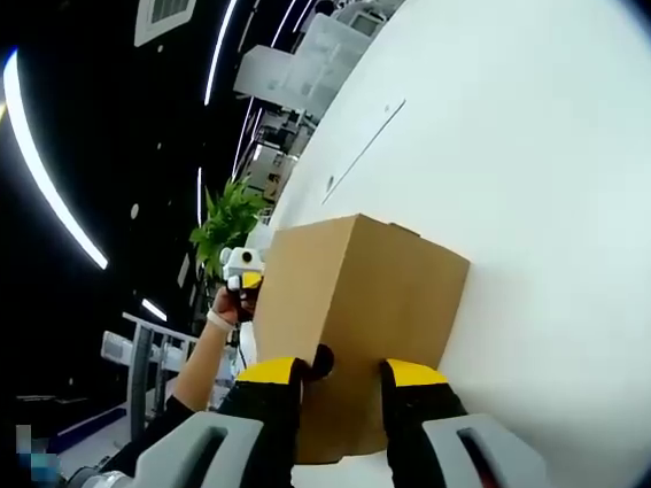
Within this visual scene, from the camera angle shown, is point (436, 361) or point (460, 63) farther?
point (460, 63)

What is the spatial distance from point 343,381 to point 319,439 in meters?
0.040

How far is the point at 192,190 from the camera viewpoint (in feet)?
13.524

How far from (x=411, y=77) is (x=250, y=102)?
217.62 inches

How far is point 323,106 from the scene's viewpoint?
38.48 inches

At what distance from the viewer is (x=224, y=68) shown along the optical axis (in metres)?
3.580

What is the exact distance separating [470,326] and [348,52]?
3.370 feet

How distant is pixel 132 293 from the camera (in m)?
2.574

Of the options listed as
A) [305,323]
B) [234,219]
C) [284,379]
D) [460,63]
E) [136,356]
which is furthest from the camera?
[136,356]

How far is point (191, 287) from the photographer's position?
4647 millimetres

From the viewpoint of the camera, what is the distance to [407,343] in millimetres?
114

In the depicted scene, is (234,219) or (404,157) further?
(234,219)

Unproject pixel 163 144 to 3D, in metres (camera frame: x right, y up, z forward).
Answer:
(-2.367, 1.478, 2.721)

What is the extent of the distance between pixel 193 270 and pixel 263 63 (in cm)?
471.2

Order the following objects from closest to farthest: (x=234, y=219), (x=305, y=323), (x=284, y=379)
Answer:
1. (x=284, y=379)
2. (x=305, y=323)
3. (x=234, y=219)

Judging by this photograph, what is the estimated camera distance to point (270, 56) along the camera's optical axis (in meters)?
3.794

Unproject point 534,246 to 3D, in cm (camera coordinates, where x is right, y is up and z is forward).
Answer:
(11.7, 0.0, 9.8)

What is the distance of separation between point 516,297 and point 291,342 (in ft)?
0.435

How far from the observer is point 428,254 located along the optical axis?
0.382ft

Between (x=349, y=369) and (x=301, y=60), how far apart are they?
3.733ft

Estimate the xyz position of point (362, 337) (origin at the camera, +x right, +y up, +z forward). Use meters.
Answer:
(0.017, -0.043, 0.105)

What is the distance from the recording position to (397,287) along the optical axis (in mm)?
111

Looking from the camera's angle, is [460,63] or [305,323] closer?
[305,323]
